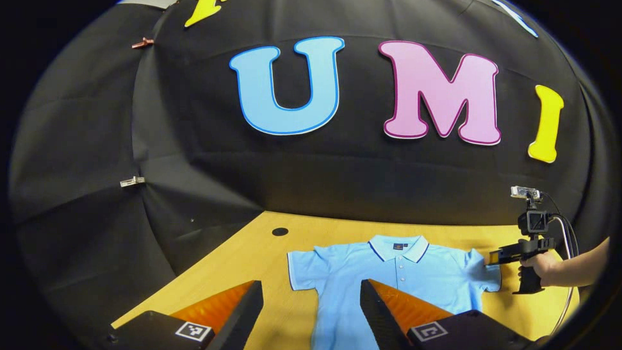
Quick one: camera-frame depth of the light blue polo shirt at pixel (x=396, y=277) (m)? roughly 0.388 m
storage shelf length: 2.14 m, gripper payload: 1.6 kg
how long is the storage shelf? The storage shelf is 2.14 m long.
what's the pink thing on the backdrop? It's a big cutout letter M.
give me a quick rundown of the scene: A light blue polo shirt is laid out on a wooden table in front of a black fabric backdrop with big colorful letters on it. Two gripper fingers with orange parts and square markers reach in from the bottom. On the right, a hand holds another gripper device near the shirt's sleeve.
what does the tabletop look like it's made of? Light-colored wood
